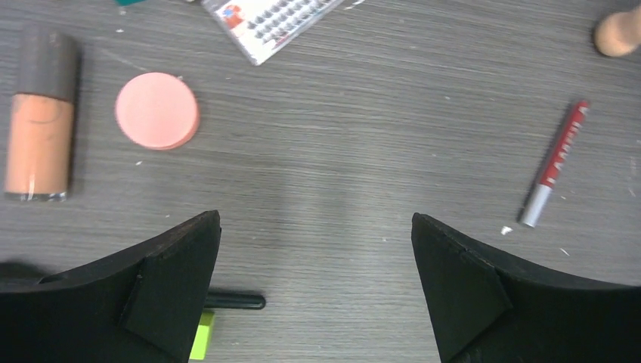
Is the right half of the image free of the pink round compact?
=> Yes.
If you widened the canvas to add room next to the tan bottle at 38,153 on the side away from the pink round compact, which edge would you extend, right or left?
=> Left.
